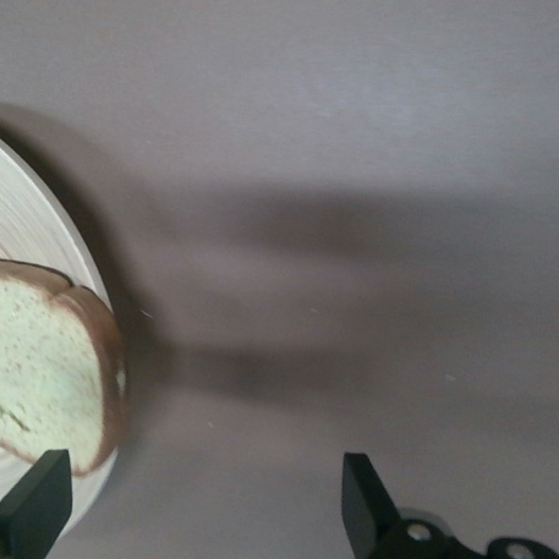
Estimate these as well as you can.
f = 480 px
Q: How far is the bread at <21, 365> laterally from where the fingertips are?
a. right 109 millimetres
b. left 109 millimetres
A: b
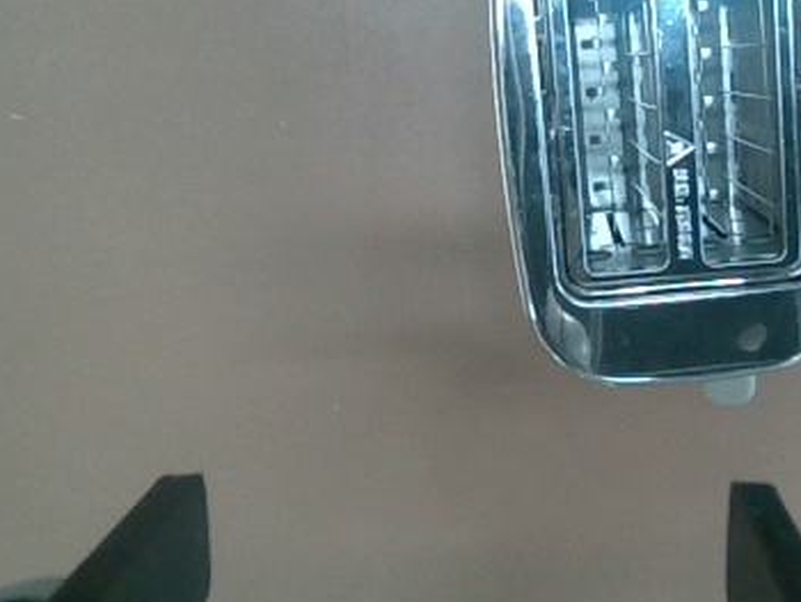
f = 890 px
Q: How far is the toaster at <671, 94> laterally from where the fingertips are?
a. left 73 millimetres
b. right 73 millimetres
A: b
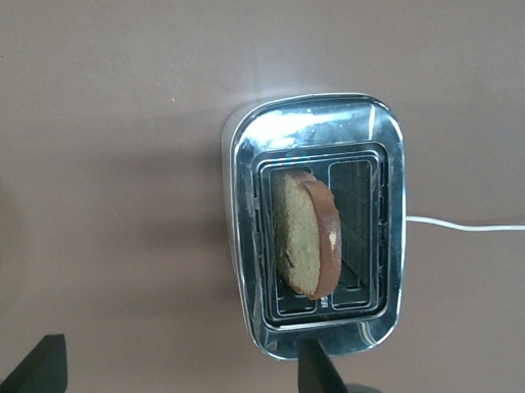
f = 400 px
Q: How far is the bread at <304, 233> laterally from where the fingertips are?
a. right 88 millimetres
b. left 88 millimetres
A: a
